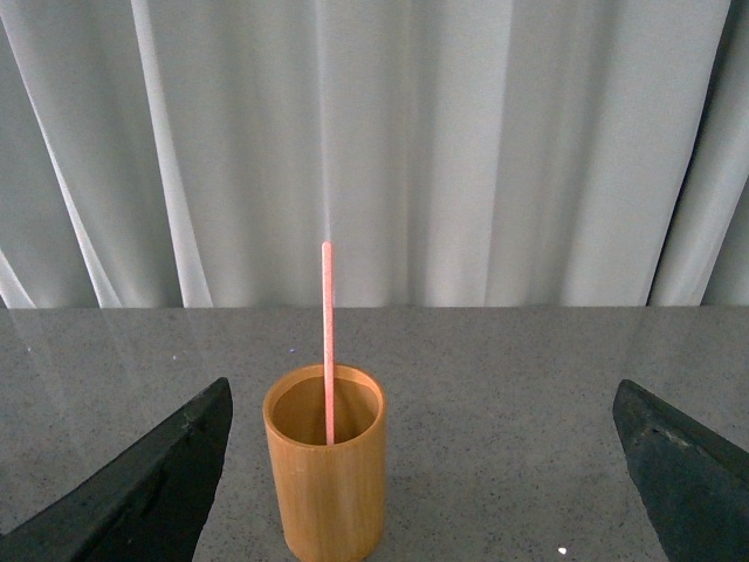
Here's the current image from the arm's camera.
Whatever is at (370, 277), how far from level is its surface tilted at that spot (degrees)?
88

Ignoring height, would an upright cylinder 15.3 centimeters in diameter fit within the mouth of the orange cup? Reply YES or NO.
NO

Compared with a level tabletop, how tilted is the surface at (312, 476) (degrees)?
89

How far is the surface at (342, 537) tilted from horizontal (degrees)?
90

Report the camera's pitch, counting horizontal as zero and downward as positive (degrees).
29

